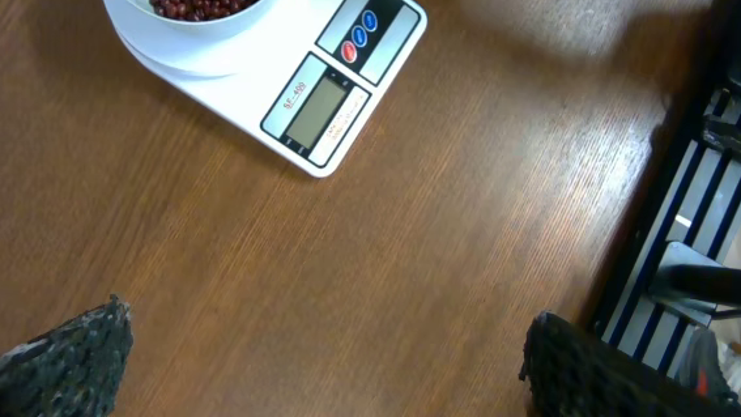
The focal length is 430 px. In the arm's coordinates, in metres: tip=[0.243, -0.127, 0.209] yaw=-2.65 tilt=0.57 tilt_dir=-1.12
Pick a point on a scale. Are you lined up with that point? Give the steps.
Scale: at (296, 77)
Going straight down, the gripper lands at: (325, 263)
Error right in the image ≈ -0.023 m
Error up in the image ≈ 0.133 m
Image right, in the arm's axes = (cos(yaw), sin(yaw)) = (cos(-2.65), sin(-2.65)) = (-0.882, -0.472)
Image up, in the arm's axes = (-sin(yaw), cos(yaw)) = (0.472, -0.882)
Move = error right × image right + error up × image up = -0.023 × (-0.882, -0.472) + 0.133 × (0.472, -0.882) = (0.083, -0.106) m
New position = tip + move = (0.243, -0.127) + (0.083, -0.106) = (0.326, -0.233) m
Distance to move = √(0.083² + (-0.106)²) = 0.135 m
Lined up (within 0.02 m)? 0.135 ≥ 0.02, so no
